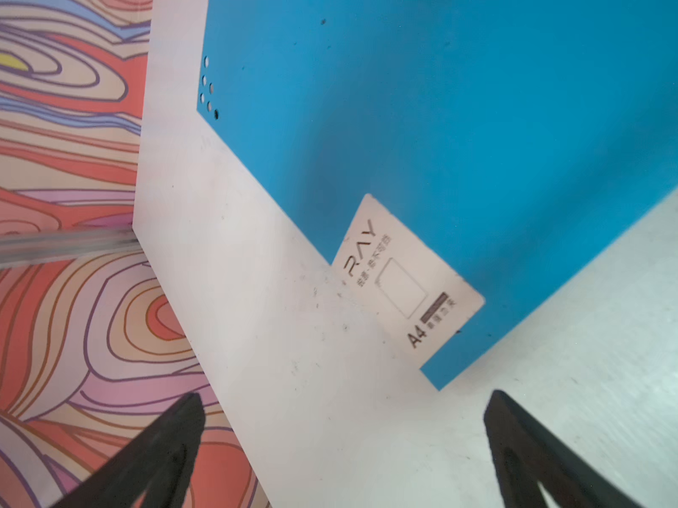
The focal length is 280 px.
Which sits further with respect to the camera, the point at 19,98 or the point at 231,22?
the point at 19,98

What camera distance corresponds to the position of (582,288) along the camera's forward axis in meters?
0.12

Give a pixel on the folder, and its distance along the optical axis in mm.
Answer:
(457, 131), 124 mm

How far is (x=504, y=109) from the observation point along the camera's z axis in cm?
11.1

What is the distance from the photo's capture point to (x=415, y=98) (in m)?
0.14

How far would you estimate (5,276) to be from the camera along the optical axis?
0.44 m

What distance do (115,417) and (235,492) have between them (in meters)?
0.19

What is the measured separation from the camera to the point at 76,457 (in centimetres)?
35.2

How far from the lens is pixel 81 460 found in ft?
1.15

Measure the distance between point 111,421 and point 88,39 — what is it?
18.57 inches

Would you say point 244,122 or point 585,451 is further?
point 244,122

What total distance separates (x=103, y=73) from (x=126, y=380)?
0.41m

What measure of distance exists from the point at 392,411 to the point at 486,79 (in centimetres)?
19.5

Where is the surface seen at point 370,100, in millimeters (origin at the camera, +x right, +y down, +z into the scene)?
(17, -77, 151)

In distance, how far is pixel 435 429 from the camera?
7.25 inches

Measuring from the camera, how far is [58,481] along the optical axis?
0.33 metres

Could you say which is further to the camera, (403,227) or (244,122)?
(244,122)

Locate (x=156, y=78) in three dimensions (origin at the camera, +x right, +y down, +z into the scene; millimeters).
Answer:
(-239, -216, 369)
